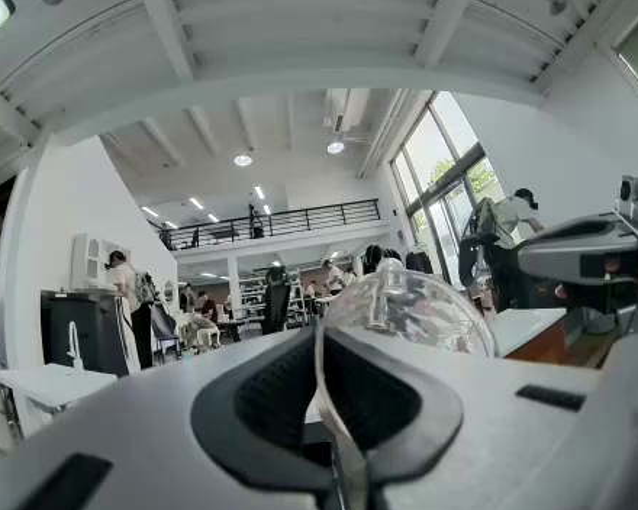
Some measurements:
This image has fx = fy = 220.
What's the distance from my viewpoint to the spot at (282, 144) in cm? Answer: 714
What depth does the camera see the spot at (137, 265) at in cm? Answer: 327
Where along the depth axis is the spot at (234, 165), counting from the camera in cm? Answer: 709
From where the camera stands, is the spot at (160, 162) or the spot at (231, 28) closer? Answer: spot at (231, 28)
